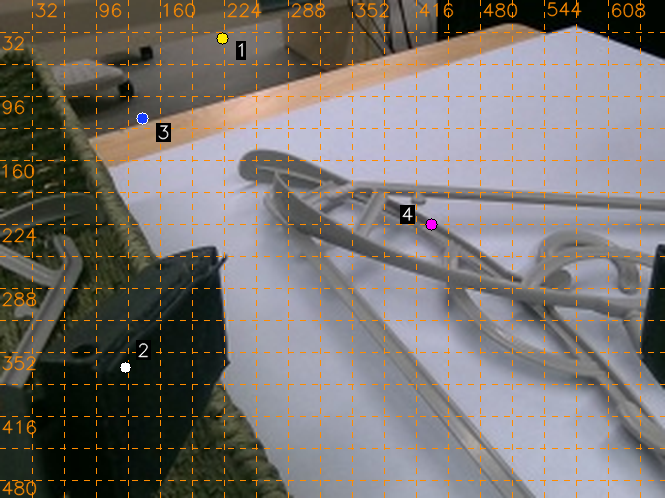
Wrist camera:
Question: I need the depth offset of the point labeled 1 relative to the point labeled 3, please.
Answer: 52.3 cm

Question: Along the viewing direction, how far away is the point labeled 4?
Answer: 34.0 cm

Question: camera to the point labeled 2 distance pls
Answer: 6.7 cm

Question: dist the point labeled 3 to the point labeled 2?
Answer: 179.2 cm

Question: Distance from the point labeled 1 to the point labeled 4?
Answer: 215.3 cm

